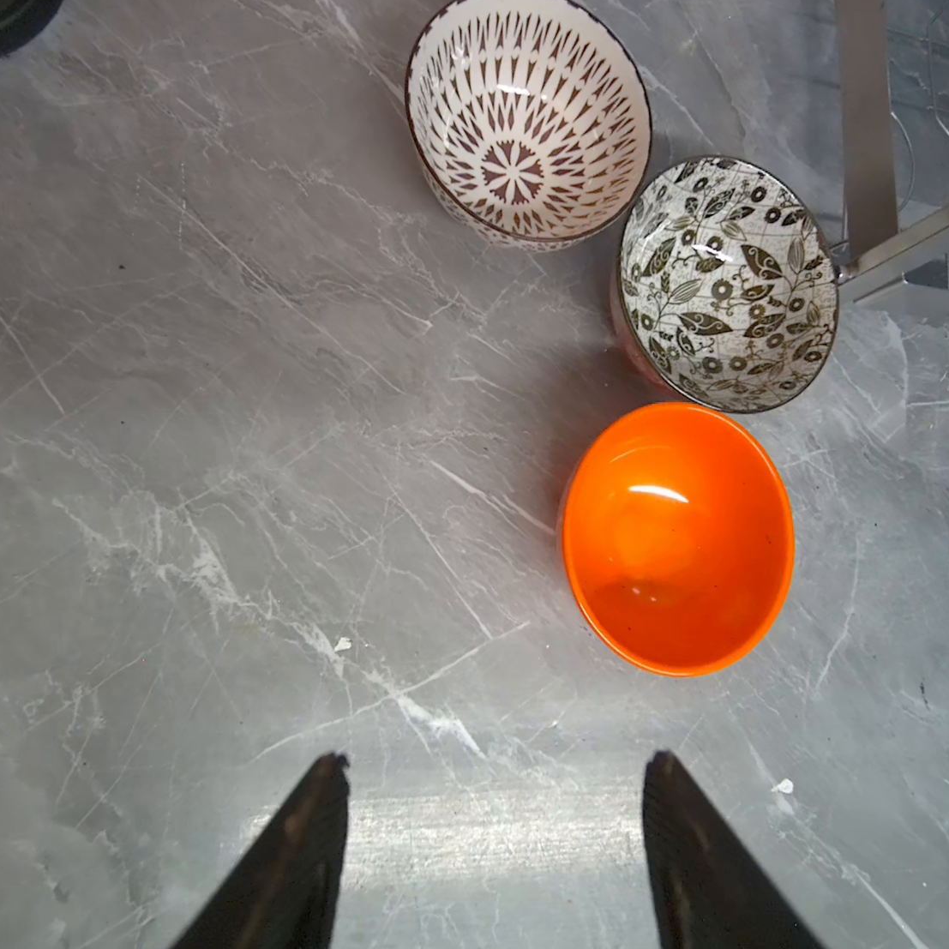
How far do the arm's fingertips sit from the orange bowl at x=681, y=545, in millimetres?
around 215 mm
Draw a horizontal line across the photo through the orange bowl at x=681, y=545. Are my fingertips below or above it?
below
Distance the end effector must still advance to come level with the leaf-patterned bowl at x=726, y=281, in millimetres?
around 263 mm
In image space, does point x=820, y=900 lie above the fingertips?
no
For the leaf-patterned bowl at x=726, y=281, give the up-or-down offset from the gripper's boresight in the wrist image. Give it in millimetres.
up by 27 mm
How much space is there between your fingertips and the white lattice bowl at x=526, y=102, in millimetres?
around 301 mm
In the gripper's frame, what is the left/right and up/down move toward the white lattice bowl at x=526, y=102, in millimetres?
right by 14 mm / up by 108 mm
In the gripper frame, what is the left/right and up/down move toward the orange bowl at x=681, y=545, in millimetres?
right by 91 mm / down by 79 mm
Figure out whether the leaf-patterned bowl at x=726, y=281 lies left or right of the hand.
right
